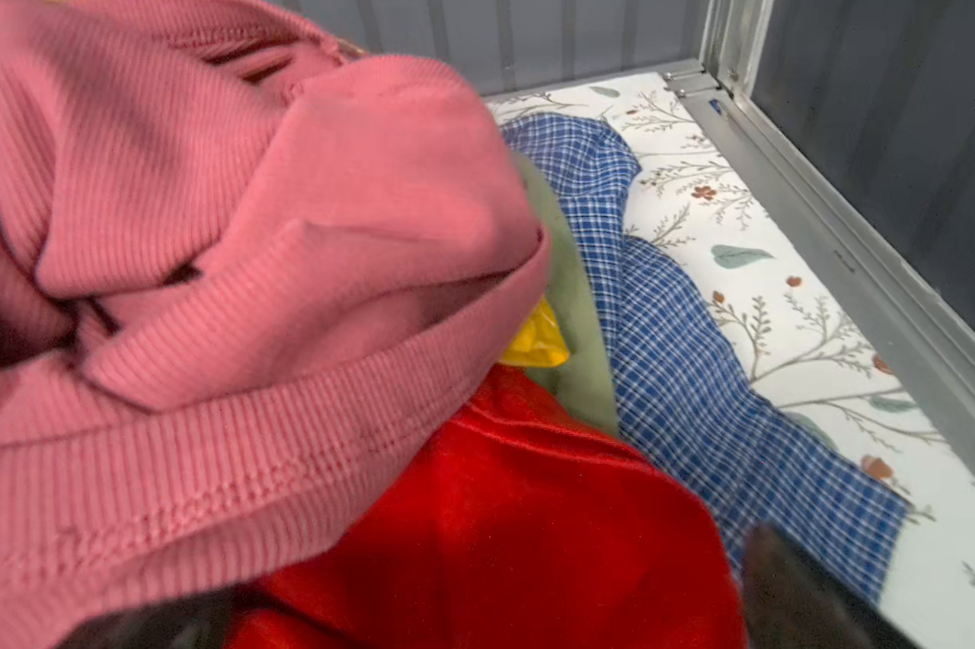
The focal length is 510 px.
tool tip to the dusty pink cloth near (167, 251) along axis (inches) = 1.6
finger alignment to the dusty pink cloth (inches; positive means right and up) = -2.8, +1.5
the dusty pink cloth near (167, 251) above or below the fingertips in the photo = above
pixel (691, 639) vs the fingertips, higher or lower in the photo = lower
